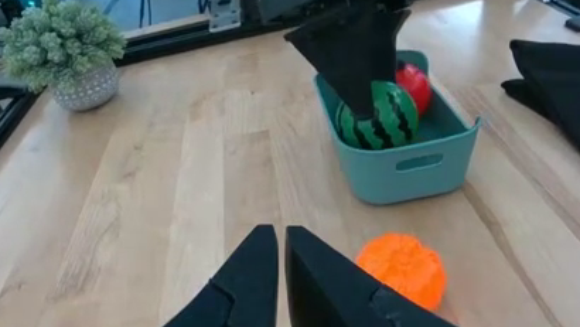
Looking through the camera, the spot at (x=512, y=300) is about 28 cm away.
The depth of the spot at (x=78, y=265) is 36 cm.
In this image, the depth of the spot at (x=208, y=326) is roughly 6 cm.
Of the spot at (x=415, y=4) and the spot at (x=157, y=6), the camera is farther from the spot at (x=157, y=6).
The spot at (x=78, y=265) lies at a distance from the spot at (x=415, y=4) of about 58 cm.
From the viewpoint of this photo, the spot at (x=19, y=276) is 36 cm away.
